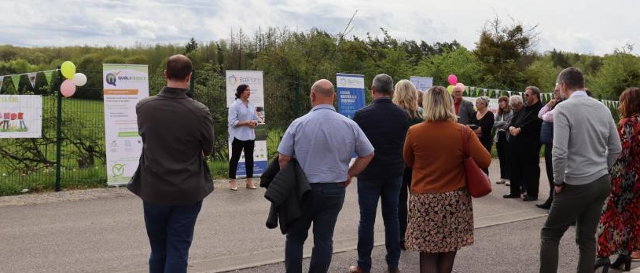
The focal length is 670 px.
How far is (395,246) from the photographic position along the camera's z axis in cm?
634

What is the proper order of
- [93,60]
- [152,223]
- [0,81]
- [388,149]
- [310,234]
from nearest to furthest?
1. [152,223]
2. [388,149]
3. [310,234]
4. [0,81]
5. [93,60]

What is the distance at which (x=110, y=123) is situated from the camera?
11.5 meters

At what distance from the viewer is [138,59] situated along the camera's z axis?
1077 inches

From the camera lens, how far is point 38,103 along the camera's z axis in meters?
10.9

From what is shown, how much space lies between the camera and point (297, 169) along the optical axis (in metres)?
5.33

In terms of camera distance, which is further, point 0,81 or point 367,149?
point 0,81

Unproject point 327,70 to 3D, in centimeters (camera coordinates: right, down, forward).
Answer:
(27, -238, 2381)

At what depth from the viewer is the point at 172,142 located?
15.6ft

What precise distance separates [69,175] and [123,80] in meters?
1.94

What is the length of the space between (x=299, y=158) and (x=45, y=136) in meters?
7.93

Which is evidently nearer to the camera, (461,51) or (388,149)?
(388,149)

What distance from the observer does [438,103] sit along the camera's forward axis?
5.08 metres

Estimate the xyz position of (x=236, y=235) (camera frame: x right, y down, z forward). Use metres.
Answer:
(-1.00, 1.18, 7.97)

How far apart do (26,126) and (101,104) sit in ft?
4.32

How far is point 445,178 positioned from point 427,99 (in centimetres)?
63

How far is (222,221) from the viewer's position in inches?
346

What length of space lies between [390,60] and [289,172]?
2240cm

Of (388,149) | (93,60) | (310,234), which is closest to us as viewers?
(388,149)

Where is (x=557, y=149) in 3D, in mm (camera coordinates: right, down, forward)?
(1895, 103, 5300)

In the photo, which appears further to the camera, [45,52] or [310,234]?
[45,52]

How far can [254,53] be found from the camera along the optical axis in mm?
27987

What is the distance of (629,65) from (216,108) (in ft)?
110
